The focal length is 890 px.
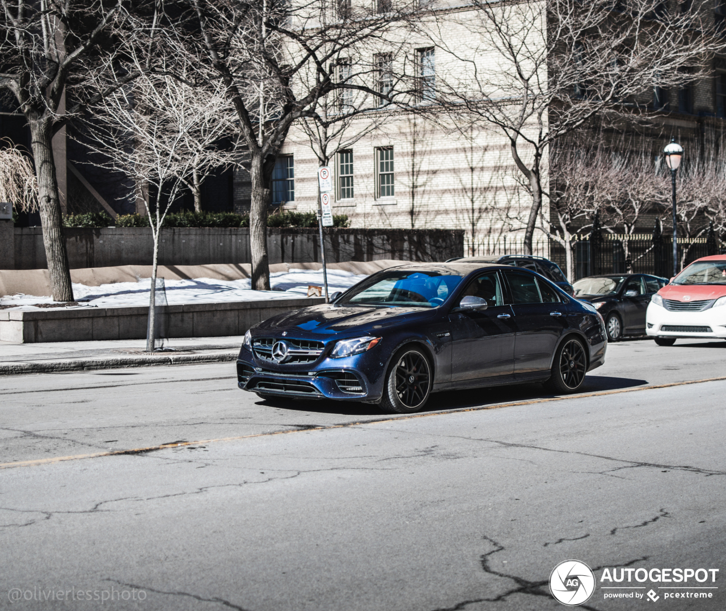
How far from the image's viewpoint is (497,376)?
998cm

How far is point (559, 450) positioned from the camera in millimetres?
7410

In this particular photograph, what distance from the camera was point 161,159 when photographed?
745 inches

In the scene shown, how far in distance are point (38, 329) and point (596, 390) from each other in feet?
34.0

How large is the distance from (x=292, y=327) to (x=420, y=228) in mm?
26786

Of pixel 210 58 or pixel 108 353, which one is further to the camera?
pixel 210 58

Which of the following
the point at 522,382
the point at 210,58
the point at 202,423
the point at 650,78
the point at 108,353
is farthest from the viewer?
the point at 650,78

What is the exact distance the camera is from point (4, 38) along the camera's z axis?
1035 inches

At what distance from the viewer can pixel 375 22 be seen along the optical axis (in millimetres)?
20016

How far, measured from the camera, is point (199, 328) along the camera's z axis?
18.6 m

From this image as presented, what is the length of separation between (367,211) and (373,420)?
31.3 m

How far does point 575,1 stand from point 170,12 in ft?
52.9

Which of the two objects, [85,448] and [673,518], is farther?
[85,448]

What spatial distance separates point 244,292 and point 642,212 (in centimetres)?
2389

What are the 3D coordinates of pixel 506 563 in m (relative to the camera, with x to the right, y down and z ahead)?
(0.74, 1.33, 4.58)

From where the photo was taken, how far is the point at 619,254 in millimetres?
37375

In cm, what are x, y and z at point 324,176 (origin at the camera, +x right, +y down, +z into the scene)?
(-76, -256, 1767)

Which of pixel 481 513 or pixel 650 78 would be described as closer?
pixel 481 513

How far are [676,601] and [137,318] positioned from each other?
14.9m

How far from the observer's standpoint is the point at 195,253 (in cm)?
2431

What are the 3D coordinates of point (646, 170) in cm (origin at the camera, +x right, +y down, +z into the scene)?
(1196, -568, 3753)

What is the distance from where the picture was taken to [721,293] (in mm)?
17312

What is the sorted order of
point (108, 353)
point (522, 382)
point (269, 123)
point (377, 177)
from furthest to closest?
point (377, 177)
point (269, 123)
point (108, 353)
point (522, 382)
